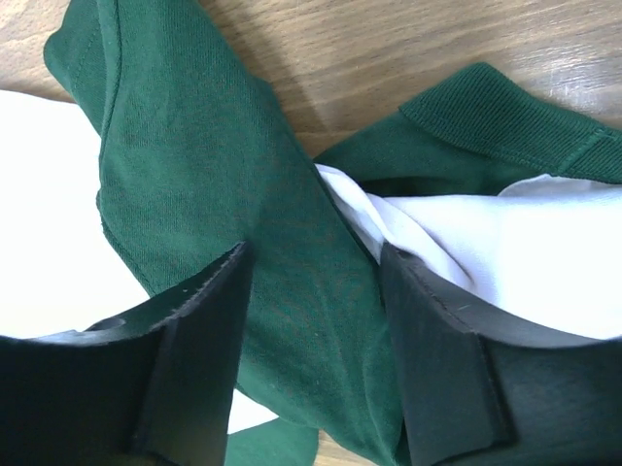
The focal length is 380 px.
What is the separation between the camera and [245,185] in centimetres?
15.3

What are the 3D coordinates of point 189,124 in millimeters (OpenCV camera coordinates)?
(-50, -44, 151)

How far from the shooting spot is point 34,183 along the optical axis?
8.04 inches

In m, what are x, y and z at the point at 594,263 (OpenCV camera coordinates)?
(0.092, 0.009, 0.124)

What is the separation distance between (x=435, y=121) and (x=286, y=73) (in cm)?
5.9

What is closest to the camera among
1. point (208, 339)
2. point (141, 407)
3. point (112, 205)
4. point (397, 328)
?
point (141, 407)

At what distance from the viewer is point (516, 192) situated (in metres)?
0.129

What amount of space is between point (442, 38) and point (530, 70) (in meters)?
0.029

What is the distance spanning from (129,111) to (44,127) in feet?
0.214

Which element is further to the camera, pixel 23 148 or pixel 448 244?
pixel 23 148

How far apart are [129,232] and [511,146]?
6.25 inches

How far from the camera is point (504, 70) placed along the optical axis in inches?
4.60

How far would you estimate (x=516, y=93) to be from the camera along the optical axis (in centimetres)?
11.5

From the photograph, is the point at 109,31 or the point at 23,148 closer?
the point at 109,31

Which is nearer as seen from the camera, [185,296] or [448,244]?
[185,296]

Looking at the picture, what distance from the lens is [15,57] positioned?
186 mm

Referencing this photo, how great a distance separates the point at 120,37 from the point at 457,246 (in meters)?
0.152

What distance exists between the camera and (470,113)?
0.399ft

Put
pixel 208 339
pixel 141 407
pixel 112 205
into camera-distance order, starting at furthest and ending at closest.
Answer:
pixel 112 205, pixel 208 339, pixel 141 407

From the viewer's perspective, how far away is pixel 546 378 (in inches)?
1.88

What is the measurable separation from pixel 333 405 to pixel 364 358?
29 millimetres

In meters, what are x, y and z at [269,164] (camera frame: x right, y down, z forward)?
(-0.018, -0.028, 0.148)

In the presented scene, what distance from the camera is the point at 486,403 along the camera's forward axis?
0.064 m
